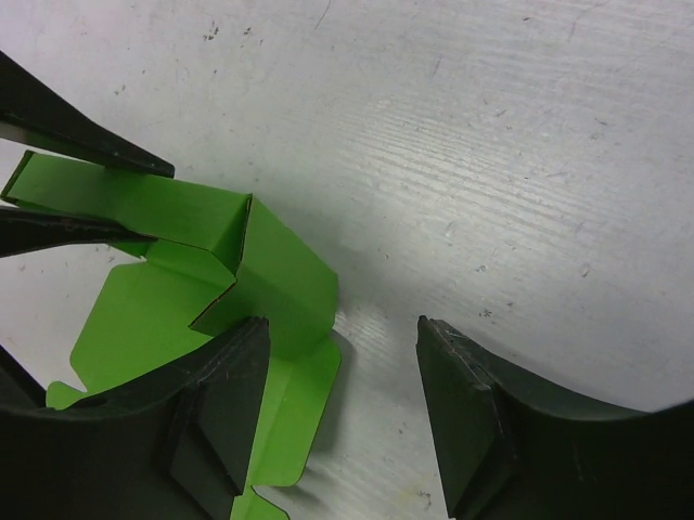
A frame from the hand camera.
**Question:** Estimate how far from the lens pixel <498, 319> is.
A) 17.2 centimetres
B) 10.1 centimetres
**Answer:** A

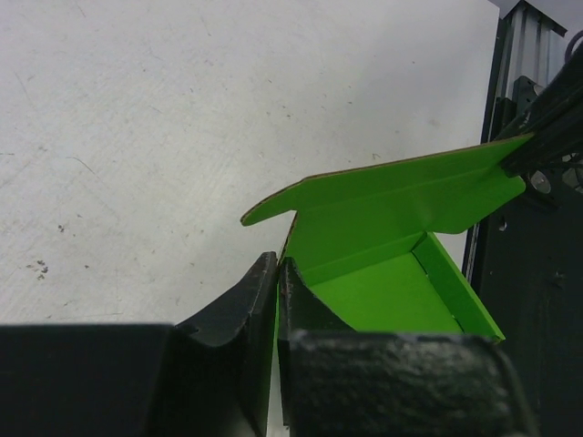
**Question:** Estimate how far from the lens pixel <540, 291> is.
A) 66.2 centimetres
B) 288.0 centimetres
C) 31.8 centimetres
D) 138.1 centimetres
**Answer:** C

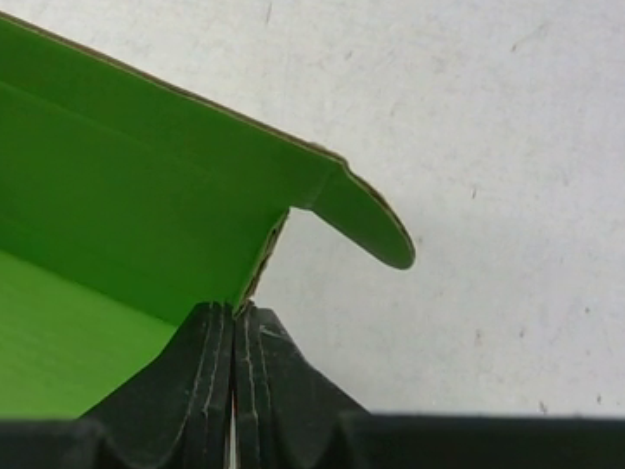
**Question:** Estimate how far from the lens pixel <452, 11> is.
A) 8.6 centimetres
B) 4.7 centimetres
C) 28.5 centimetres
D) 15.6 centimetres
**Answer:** C

